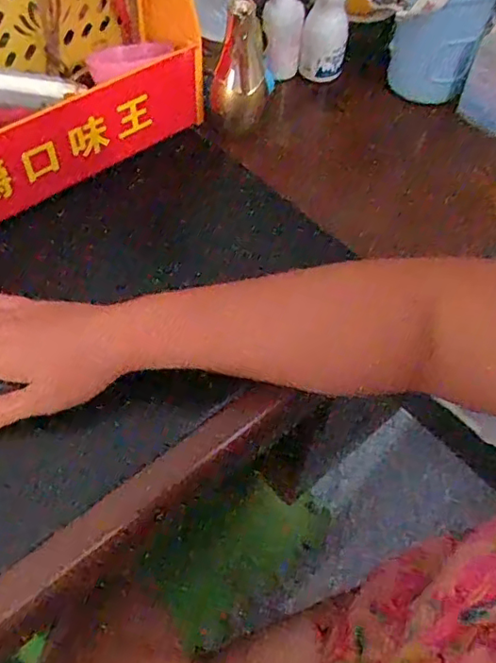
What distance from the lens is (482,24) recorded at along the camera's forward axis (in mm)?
573

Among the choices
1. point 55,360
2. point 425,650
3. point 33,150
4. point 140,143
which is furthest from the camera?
point 140,143

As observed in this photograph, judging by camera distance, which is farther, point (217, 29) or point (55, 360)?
point (217, 29)

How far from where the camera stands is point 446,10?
0.545 meters

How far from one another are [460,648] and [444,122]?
518 mm

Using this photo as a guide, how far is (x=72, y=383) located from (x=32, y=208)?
207mm

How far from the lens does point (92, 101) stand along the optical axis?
1.685ft

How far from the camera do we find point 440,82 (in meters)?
0.607

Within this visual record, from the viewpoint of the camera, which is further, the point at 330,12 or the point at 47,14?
the point at 330,12

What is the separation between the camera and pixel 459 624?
1.065ft

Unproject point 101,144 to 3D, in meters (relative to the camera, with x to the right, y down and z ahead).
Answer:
(-0.141, -0.180, 0.545)

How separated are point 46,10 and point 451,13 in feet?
1.244

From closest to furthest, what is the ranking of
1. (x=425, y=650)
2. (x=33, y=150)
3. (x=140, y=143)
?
(x=425, y=650), (x=33, y=150), (x=140, y=143)

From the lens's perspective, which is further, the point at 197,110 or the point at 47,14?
the point at 197,110

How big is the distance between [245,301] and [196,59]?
25.9cm

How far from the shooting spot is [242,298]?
446mm

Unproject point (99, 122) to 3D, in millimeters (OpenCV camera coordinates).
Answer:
(-138, -194, 526)

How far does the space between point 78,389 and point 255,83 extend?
356mm

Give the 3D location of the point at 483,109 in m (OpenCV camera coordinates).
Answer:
(0.248, -0.235, 0.620)

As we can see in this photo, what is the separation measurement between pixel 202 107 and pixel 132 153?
0.090 meters

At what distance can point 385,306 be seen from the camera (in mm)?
440

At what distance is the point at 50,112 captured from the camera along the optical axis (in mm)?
494

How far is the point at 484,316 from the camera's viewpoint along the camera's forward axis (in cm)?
42.0
